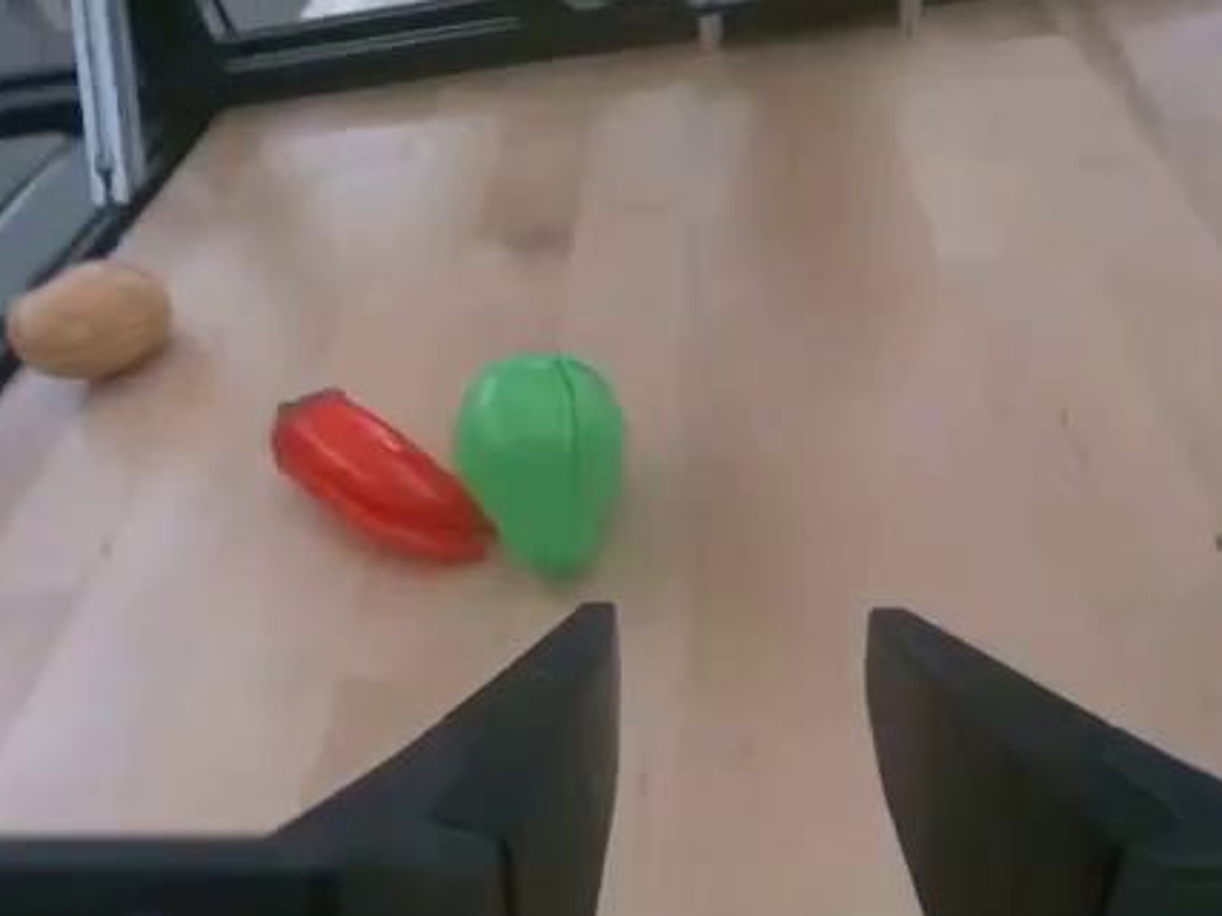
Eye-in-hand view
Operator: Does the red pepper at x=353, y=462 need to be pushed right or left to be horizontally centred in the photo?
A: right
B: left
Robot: A: right
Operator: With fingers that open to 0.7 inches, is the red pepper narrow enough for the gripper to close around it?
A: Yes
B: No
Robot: B: No
